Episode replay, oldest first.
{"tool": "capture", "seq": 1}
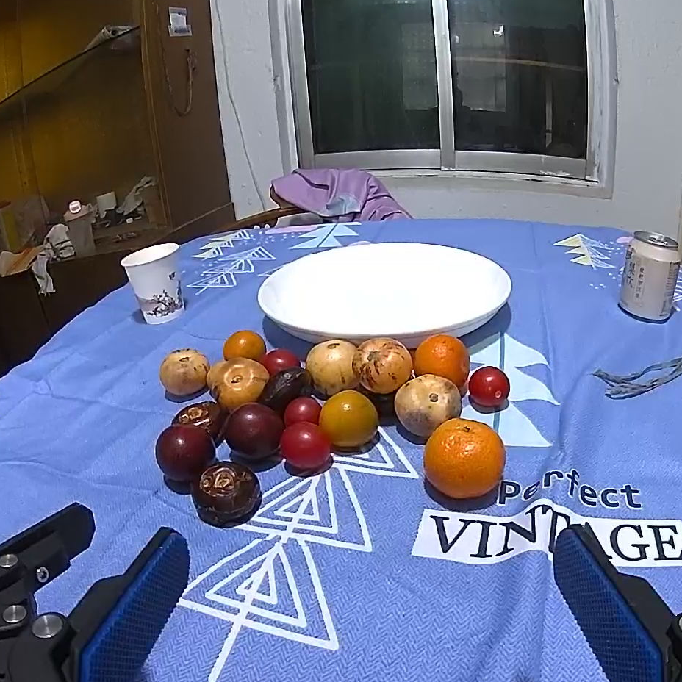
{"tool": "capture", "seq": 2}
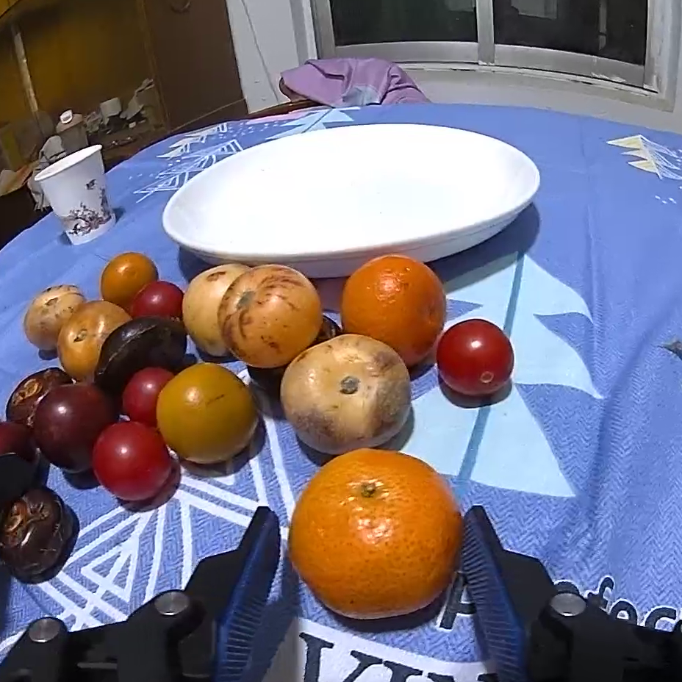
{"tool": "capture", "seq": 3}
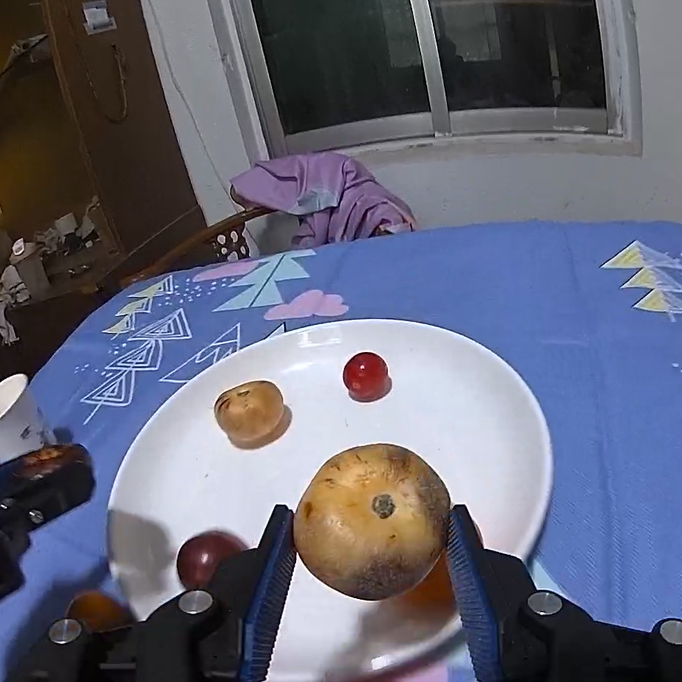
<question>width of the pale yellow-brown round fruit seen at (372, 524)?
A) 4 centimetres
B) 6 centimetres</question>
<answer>A) 4 centimetres</answer>
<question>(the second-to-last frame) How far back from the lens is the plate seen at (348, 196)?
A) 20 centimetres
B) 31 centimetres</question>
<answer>B) 31 centimetres</answer>
